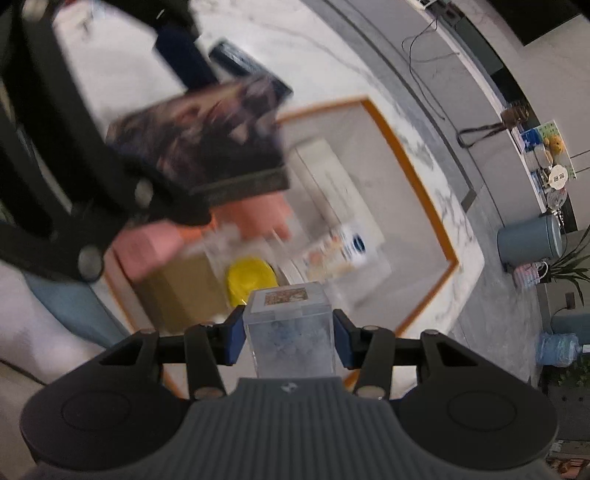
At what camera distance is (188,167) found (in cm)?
10.0

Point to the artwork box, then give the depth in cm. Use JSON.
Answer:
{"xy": [199, 144], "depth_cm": 10.2}

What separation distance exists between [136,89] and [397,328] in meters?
0.407

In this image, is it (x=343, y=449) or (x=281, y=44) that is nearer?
(x=343, y=449)

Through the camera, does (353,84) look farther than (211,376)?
Yes

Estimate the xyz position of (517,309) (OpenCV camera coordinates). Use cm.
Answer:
(148.2, 39.9, 132.3)

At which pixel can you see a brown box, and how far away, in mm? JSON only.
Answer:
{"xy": [181, 288], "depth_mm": 220}

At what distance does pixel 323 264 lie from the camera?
289mm

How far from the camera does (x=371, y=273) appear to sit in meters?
0.354

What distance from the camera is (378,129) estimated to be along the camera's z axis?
0.892 feet

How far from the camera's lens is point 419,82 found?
1.271m

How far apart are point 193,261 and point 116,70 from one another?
29.9 cm

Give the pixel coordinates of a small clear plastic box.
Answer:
(291, 332)

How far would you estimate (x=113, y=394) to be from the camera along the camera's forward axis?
0.157 feet

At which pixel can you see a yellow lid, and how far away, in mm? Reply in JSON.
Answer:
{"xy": [251, 277], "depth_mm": 269}

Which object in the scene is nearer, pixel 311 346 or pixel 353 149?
pixel 311 346

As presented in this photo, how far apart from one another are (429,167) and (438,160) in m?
0.885

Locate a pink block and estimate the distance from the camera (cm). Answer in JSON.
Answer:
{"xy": [148, 247], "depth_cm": 21.3}

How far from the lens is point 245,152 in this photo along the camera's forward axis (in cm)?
10.0

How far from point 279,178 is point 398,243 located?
0.887 ft

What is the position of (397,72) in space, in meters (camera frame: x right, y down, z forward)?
(0.582, -0.954, 1.202)

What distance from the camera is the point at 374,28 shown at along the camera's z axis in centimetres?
124.7
